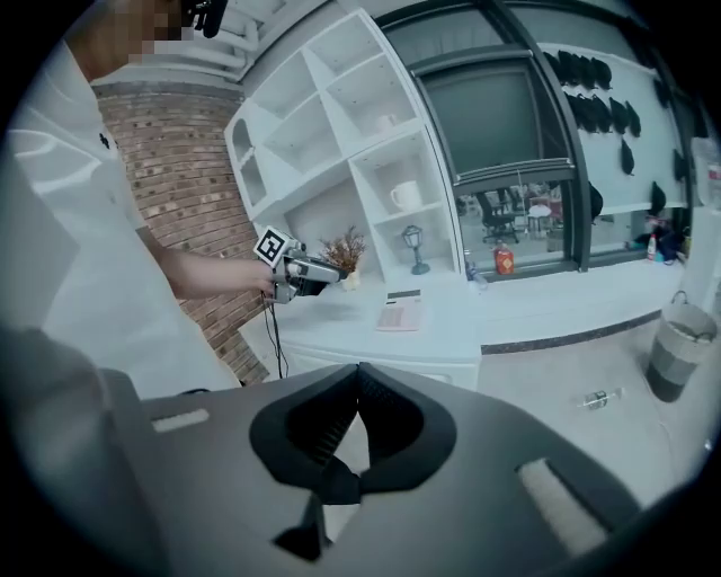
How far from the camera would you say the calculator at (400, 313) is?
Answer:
approximately 17.2 inches
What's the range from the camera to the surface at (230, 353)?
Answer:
approximately 31.0 inches
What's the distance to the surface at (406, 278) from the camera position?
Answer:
approximately 25.6 inches
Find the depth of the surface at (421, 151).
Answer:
approximately 24.2 inches
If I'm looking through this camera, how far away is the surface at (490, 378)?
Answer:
approximately 31.6 inches
